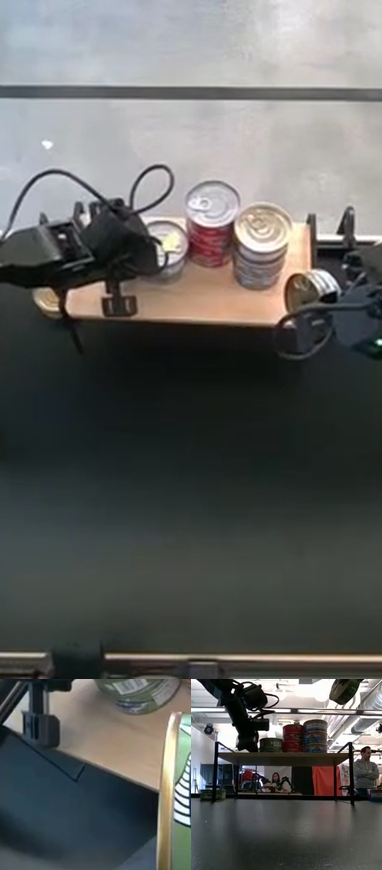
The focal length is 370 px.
| the surface at (134,819) distance from viewpoint | 505mm. |
| depth to the surface at (14,782) | 657mm. |
| distance from the surface at (14,782) to the surface at (119,854) | 245mm. |
| the surface at (33,791) distance from viewpoint | 625mm. |
